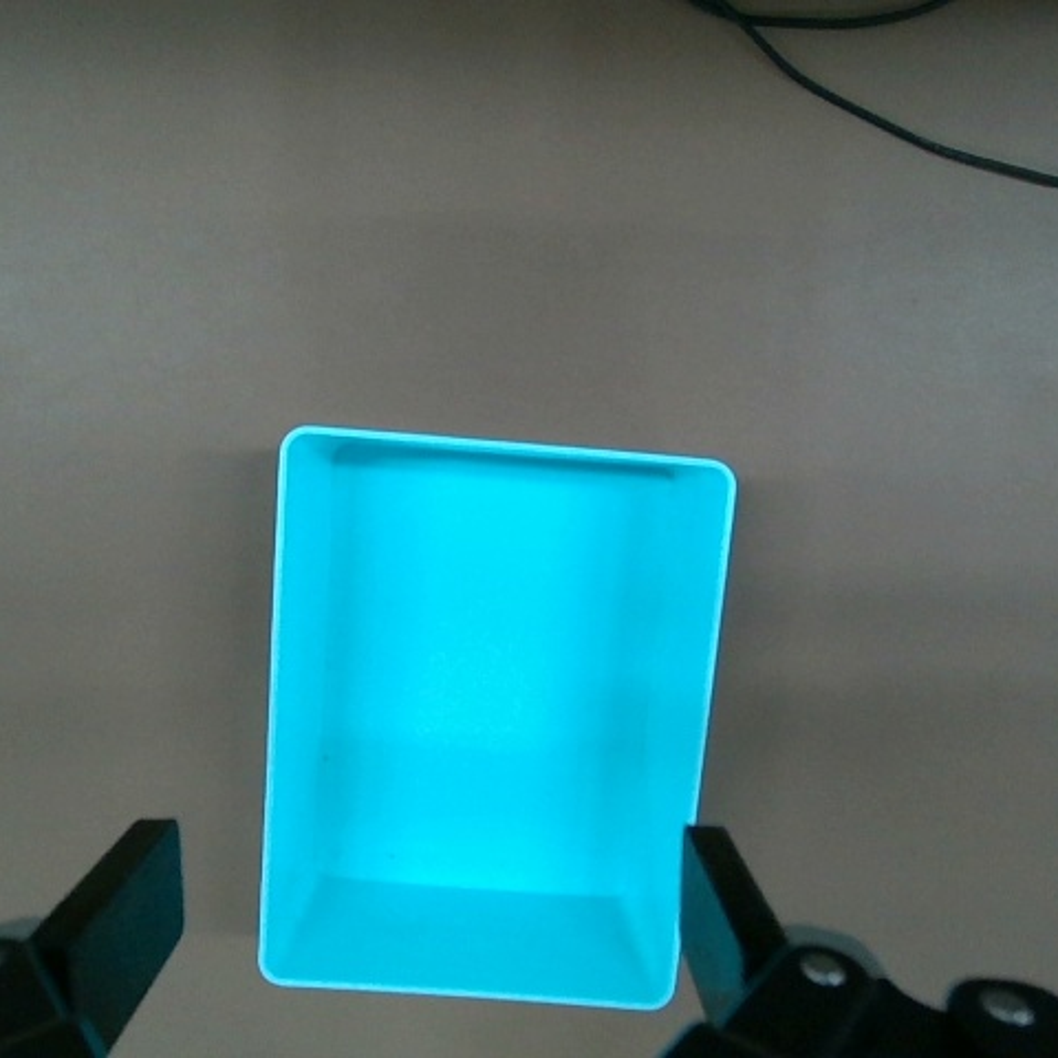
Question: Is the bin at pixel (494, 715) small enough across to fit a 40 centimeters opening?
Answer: yes

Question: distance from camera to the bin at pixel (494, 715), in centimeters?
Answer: 52.7 centimeters

